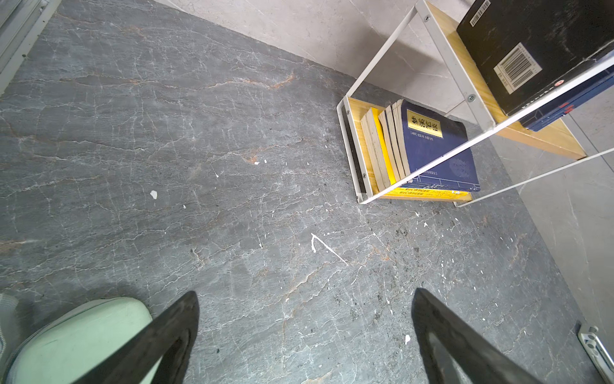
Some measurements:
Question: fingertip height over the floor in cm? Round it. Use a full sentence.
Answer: To bring its tips level with the floor, the hand must descend 18 cm.

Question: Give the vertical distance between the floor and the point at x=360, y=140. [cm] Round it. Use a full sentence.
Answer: Measured up from the floor, the point at x=360, y=140 is at 4 cm.

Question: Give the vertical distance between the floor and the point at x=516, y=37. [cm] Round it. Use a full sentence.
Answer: Relative to the floor, the height of the point at x=516, y=37 is 25 cm.

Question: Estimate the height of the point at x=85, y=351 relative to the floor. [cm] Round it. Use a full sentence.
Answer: Measured up from the floor, the point at x=85, y=351 is at 4 cm.

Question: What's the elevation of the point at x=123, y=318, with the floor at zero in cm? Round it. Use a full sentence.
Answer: The point at x=123, y=318 is 3 cm above the floor.

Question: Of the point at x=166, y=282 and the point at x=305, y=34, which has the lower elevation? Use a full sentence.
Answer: The one that's lower is the point at x=166, y=282.

